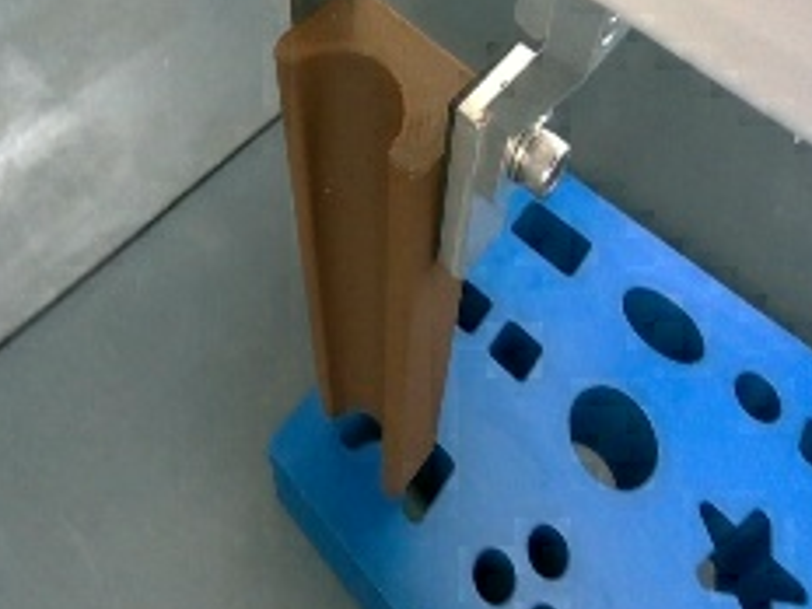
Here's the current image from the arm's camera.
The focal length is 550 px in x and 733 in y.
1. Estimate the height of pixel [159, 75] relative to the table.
Around 4.6 cm.
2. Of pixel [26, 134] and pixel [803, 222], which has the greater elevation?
Pixel [803, 222].
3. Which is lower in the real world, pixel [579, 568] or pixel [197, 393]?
Pixel [197, 393].
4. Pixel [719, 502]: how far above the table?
Around 5.1 cm.
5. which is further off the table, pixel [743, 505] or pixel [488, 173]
Pixel [488, 173].
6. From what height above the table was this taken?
Around 29.5 cm.
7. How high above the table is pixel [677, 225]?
Around 4.3 cm.
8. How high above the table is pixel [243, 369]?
Around 0.0 cm.
